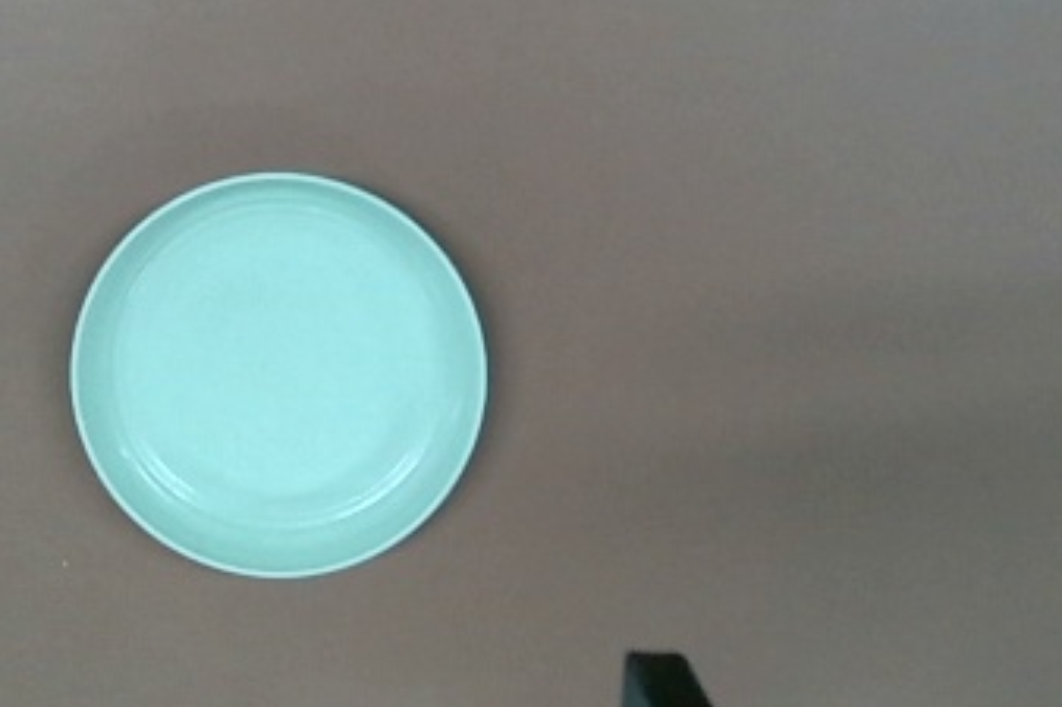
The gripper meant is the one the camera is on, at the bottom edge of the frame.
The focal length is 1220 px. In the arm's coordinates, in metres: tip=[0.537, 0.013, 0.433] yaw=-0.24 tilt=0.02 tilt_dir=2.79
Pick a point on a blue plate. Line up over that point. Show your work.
Blue plate: pixel (281, 356)
Going straight down, the gripper lands at: (342, 260)
Error right in the image ≈ -0.031 m
Error up in the image ≈ -0.048 m
Image right, in the arm's axes = (cos(yaw), sin(yaw)) = (cos(-0.24), sin(-0.24)) = (0.971, -0.238)
Image up, in the arm's axes = (-sin(yaw), cos(yaw)) = (0.238, 0.971)
Move = error right × image right + error up × image up = -0.031 × (0.971, -0.238) + (-0.048) × (0.238, 0.971) = (-0.042, -0.039) m
Goal = tip + move = (0.537, 0.013) + (-0.042, -0.039) = (0.495, -0.026) m
Distance to move = √((-0.042)² + (-0.039)²) = 0.057 m
Already lined up (within 0.02 m)? 0.057 ≥ 0.02, so no
